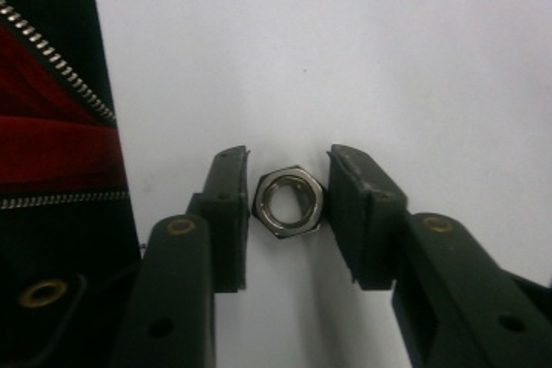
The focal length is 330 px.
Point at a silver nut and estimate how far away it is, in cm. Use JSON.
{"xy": [293, 177], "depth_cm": 9.3}
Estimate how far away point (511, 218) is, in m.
0.10
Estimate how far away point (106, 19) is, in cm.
12.5
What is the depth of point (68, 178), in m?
0.13
